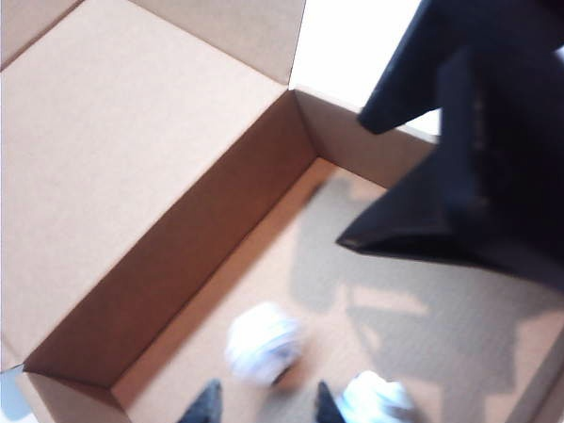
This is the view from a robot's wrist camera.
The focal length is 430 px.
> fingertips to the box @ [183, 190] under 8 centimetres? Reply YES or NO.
NO
